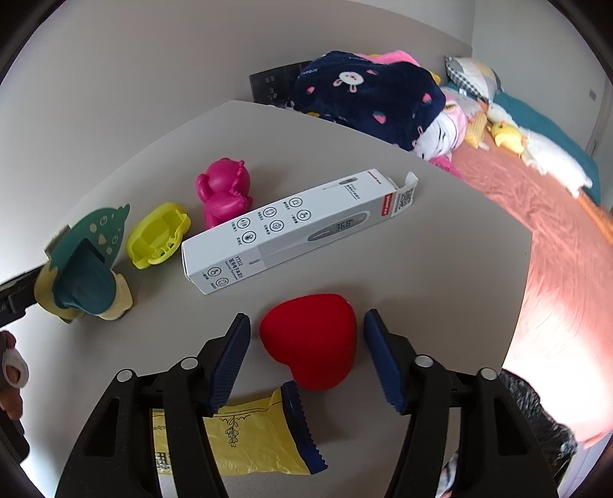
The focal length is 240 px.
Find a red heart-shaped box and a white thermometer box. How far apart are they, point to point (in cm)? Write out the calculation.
Red heart-shaped box: at (310, 337), depth ≈ 10.1 cm
White thermometer box: at (295, 230), depth ≈ 13.0 cm
Gap in the image plane ≈ 5.2 cm
Depth gap = 13.0 - 10.1 = 2.9 cm
Straight-line distance = sqrt(gap in the image plane^2 + depth gap^2) = sqrt(5.2^2 + 2.9^2) = 6.0 cm
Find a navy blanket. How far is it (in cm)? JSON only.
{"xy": [368, 92], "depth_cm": 30.2}
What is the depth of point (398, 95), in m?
0.289
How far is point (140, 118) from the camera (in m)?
0.248
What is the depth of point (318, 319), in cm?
10.6
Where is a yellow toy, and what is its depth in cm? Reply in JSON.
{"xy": [157, 234], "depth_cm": 13.6}
